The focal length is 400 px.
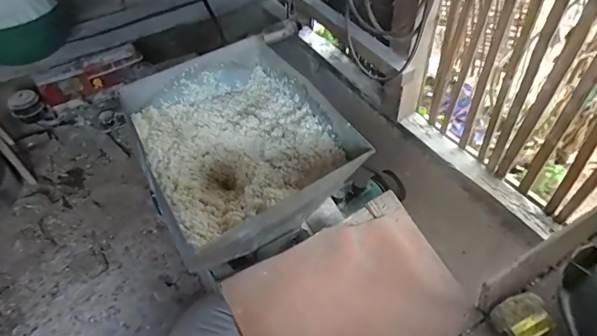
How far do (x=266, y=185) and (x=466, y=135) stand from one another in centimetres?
98.7

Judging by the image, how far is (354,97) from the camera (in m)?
1.580

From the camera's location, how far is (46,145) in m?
2.092

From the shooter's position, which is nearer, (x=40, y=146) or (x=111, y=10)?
(x=111, y=10)

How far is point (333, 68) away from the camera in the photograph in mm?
1636

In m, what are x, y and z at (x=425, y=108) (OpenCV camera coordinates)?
(0.435, -0.204, 1.405)

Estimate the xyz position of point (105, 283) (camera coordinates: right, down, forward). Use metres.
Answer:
(-0.769, 0.460, 1.544)

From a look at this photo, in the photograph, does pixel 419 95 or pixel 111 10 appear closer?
pixel 419 95

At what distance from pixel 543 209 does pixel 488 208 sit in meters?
0.139

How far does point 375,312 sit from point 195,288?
1.207 m

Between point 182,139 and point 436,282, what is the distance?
420mm

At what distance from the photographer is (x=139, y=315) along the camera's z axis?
148.0 cm

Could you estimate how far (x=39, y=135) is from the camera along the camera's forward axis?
1999mm

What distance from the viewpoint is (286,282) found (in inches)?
22.21

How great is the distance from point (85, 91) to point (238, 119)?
157.8cm

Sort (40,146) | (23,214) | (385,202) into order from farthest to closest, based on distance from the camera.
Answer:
(40,146) → (23,214) → (385,202)

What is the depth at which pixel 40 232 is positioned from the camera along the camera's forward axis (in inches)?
69.48

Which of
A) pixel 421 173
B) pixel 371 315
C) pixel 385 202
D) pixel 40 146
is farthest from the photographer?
pixel 40 146

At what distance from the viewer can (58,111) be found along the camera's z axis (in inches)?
73.17

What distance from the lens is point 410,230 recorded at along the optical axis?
0.637 metres

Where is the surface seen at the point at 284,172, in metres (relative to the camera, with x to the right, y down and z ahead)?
(-0.018, 0.005, 0.483)

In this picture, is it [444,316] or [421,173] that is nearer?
[444,316]

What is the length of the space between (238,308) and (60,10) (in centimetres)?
164.6
